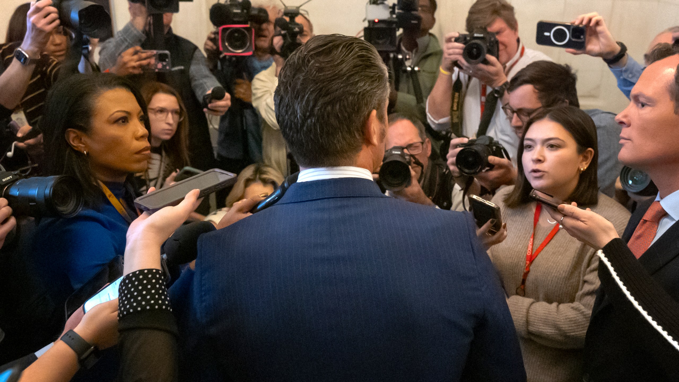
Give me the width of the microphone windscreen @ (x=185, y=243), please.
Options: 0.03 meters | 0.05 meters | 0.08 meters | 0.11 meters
0.05 meters
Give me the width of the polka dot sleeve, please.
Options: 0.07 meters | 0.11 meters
0.07 meters
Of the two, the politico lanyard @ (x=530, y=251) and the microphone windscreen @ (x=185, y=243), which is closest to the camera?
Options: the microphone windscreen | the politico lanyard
the microphone windscreen
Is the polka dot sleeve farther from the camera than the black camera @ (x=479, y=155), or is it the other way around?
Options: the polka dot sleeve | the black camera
the black camera
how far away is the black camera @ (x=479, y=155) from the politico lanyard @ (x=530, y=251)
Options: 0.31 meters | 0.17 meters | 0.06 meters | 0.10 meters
0.31 meters
